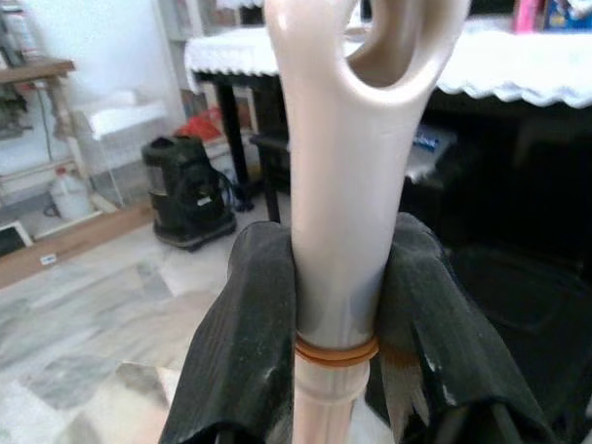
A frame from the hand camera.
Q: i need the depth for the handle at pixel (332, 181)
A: 6.7 cm
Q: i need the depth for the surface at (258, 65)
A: 123.1 cm
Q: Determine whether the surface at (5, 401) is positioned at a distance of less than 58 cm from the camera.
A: no
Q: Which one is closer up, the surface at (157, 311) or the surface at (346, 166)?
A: the surface at (346, 166)
